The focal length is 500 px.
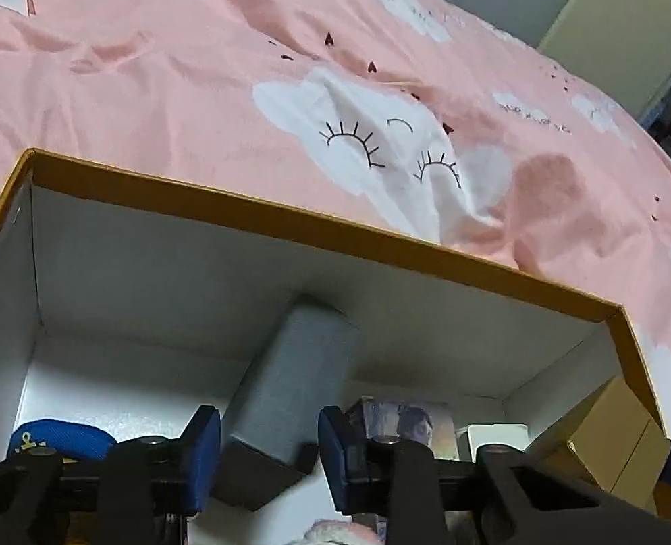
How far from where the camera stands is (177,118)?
1.087ft

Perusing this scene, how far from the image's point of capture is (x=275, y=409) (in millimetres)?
172

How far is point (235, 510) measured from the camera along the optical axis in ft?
0.690

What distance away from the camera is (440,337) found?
25.1 cm

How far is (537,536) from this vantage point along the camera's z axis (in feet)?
0.208

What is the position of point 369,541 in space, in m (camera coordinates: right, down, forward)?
(0.017, 0.114, 0.194)

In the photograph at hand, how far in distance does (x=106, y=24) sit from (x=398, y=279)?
355 millimetres

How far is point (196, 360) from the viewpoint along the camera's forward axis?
247 mm

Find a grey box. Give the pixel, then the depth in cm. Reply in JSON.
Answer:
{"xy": [294, 383], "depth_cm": 18.3}

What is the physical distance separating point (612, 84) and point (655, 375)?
231.7 centimetres

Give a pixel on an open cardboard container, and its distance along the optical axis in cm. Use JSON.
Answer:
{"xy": [271, 214], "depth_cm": 17.8}

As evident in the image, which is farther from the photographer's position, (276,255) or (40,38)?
(40,38)

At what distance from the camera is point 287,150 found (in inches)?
13.60

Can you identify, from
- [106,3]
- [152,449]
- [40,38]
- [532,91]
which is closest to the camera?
[152,449]

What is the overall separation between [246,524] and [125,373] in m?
0.094

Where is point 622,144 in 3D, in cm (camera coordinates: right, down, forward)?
(61.1, -27.3, 91.4)

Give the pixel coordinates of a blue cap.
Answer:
[55,440]

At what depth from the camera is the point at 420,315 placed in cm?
23.4

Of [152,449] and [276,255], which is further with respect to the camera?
[276,255]

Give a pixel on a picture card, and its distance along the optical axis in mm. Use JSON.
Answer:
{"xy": [406, 420], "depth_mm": 256}

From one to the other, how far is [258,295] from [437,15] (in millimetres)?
906
